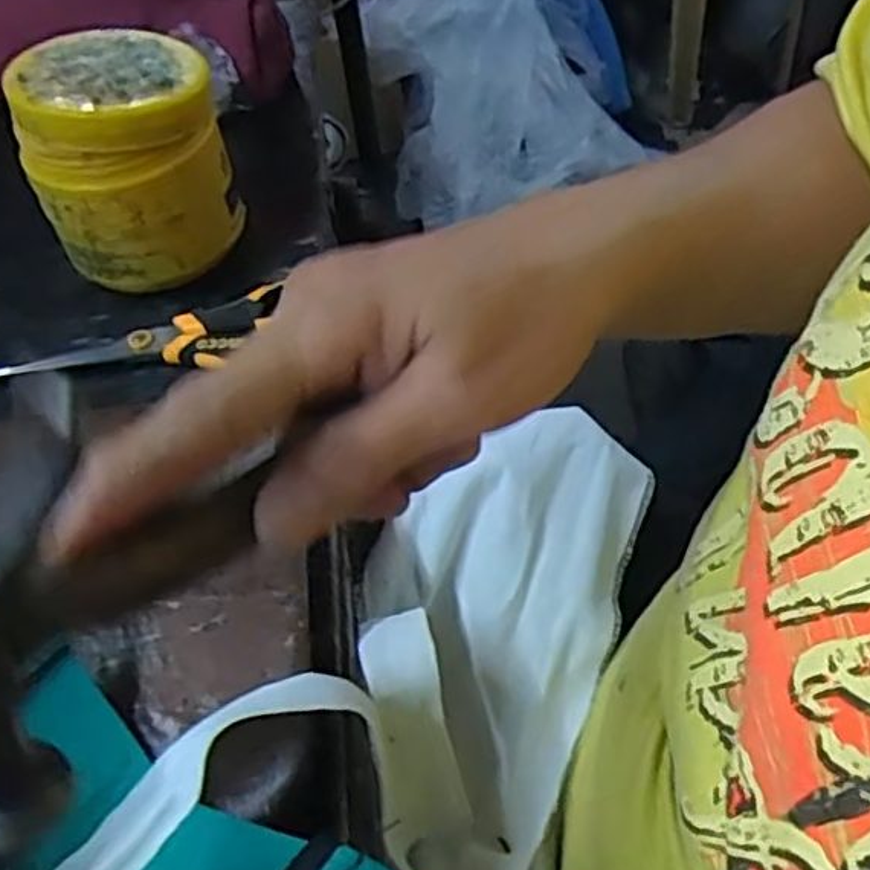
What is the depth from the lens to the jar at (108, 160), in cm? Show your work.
Opposite edges: (91, 29), (157, 292)
Physical size across the line of sight ~ 14.0 cm
Size in pixels = sqrt((157 - 91)**2 + (292 - 29)**2) = 271 px
Focal length ~ 920 px
Depth = focal length * physical size / size in pixels = 920 * 14.0 / 271 = 47.5 cm
